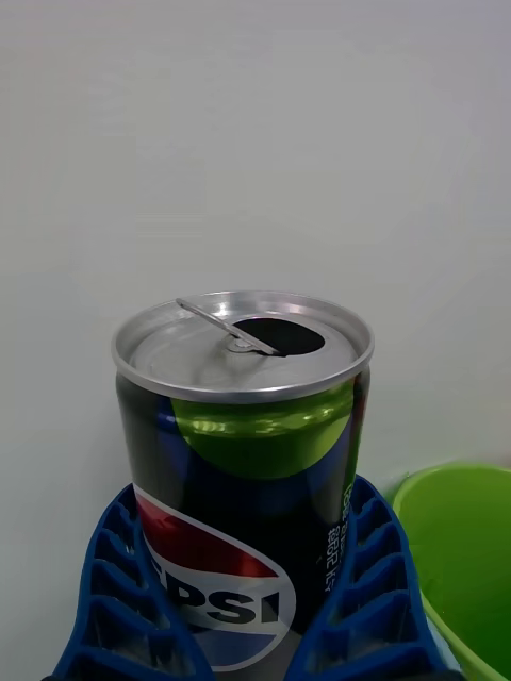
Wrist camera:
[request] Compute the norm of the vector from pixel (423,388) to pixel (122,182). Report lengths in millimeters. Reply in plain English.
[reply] As the crow flies, pixel (423,388) to pixel (122,182) is 211 mm.
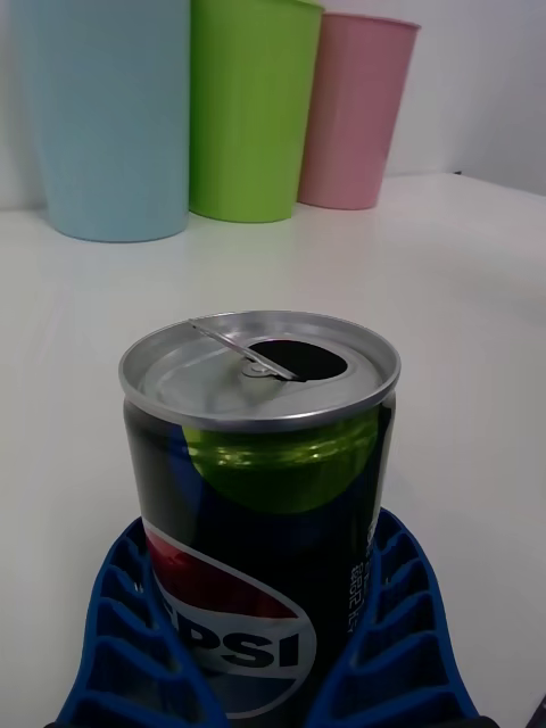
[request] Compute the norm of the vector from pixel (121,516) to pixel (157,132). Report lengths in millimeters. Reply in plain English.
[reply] As the crow flies, pixel (121,516) to pixel (157,132) is 372 mm.
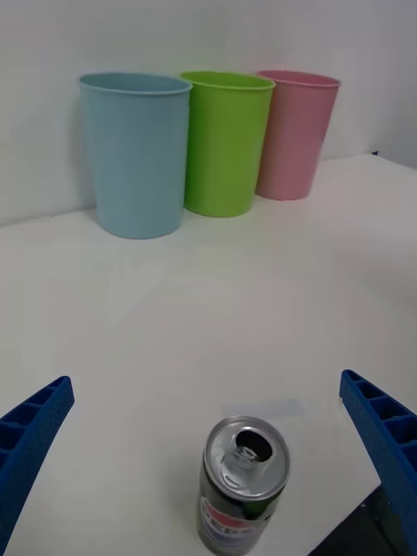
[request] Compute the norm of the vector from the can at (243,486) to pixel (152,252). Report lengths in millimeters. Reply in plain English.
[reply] As the crow flies, the can at (243,486) to pixel (152,252) is 418 mm.
